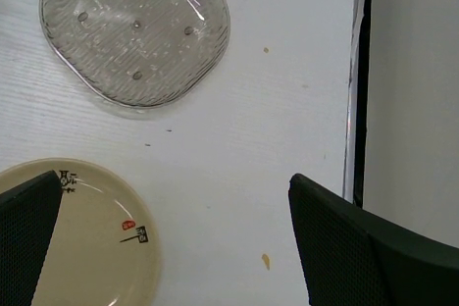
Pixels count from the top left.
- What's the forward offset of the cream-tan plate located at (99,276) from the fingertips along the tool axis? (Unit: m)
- around 0.023m
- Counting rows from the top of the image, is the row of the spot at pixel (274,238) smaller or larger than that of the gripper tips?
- larger
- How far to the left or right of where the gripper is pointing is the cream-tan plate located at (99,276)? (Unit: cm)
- 6.5cm left
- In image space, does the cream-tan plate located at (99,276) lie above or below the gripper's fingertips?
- below
